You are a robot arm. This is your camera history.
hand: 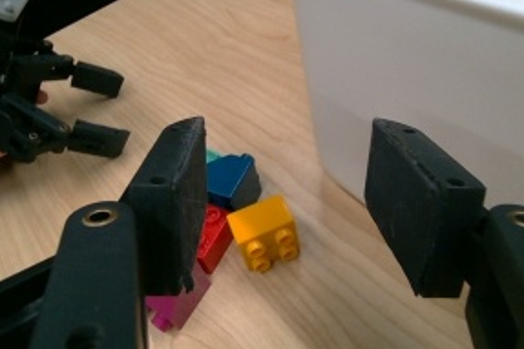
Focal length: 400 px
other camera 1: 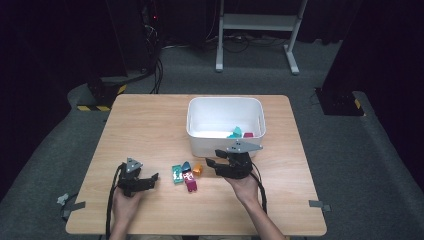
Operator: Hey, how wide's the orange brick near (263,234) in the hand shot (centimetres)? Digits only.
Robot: 3.0
